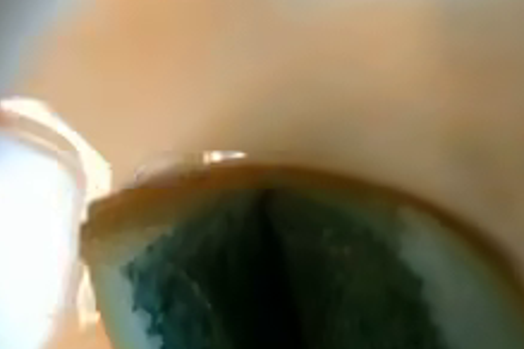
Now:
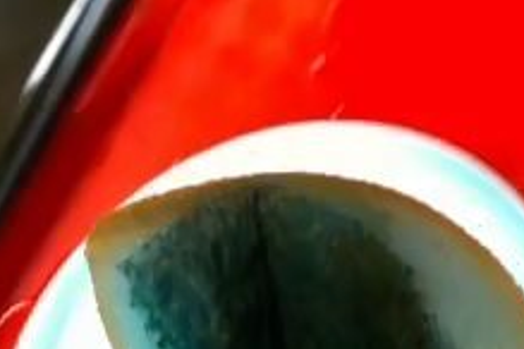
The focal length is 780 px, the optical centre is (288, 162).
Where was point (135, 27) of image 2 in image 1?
out of view
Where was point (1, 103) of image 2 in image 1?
out of view
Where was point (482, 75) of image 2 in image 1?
out of view
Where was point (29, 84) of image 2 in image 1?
out of view
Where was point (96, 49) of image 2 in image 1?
out of view
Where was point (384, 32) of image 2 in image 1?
out of view
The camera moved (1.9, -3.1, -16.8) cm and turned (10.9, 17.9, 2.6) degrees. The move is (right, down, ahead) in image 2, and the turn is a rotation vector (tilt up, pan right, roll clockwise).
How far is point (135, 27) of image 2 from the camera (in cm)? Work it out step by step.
Same point in image 1: out of view, so can't triangulate
Depth ≈ 24.2 cm
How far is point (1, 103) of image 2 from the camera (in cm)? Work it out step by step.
Same point in image 1: out of view, so can't triangulate
Depth ≈ 23.8 cm
